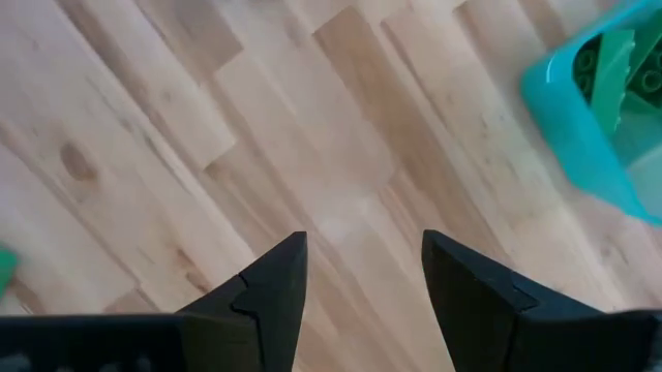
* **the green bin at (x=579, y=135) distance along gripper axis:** 11.1 cm
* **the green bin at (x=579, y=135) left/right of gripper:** right
